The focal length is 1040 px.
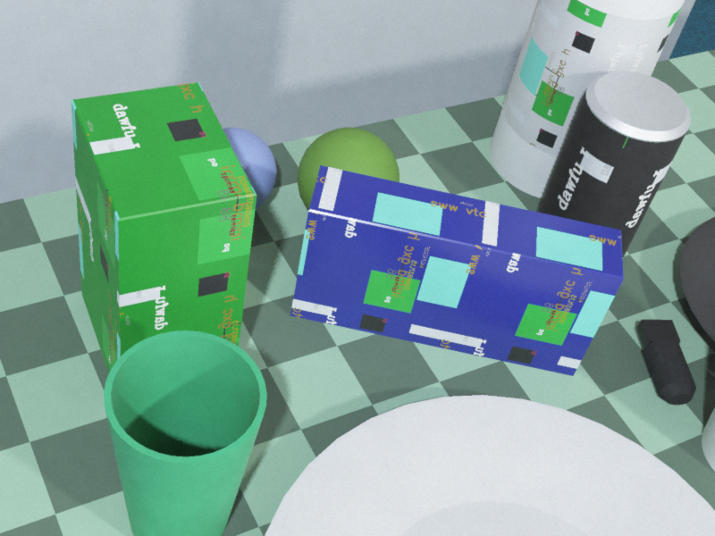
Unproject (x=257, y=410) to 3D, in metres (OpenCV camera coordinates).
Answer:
(-0.044, 0.062, 0.452)

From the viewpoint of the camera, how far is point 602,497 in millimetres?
566

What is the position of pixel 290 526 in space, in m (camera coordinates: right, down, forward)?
(-0.033, 0.128, 0.513)

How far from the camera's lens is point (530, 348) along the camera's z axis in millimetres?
621

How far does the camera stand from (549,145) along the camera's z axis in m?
0.709

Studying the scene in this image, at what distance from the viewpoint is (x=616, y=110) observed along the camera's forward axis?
620 millimetres

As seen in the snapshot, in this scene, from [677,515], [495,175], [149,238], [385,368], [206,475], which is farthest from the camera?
[495,175]

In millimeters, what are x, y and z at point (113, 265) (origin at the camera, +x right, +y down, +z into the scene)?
(-116, -1, 494)

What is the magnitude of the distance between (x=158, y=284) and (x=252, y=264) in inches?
6.14

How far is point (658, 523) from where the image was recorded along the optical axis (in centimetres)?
55.7

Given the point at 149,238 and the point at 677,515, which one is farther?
the point at 677,515

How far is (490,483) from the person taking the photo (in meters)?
0.565

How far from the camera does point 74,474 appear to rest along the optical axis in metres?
0.537

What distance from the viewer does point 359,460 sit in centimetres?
54.8

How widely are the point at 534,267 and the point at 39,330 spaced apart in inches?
11.16

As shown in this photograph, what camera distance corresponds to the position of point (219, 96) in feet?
3.674

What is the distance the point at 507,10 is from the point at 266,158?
26.42 inches

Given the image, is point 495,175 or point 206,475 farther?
point 495,175

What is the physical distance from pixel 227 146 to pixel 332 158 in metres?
0.149

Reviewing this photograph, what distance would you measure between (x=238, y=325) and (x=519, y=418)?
166mm

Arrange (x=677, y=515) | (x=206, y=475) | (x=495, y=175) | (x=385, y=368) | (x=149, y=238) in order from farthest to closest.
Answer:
(x=495, y=175) → (x=385, y=368) → (x=677, y=515) → (x=149, y=238) → (x=206, y=475)

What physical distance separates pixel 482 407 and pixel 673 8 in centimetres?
27.5
